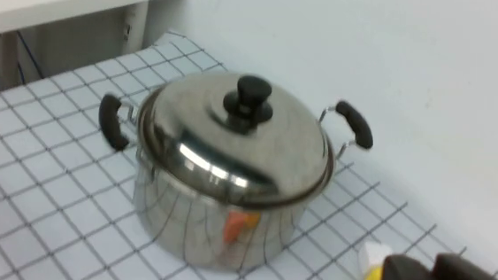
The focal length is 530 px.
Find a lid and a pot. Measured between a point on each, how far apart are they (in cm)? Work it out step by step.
Lid: at (231, 134), depth ≈ 55.7 cm
Pot: at (235, 156), depth ≈ 53.8 cm
Offset across the image ≈ 2.3 cm
Depth offset = 55.7 - 53.8 = 1.9 cm
Total distance = √(offset across the image² + depth offset²) = √(2.3² + 1.9²) = 3.0 cm
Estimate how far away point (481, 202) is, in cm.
73.4
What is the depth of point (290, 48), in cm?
85.8
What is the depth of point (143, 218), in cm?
63.1
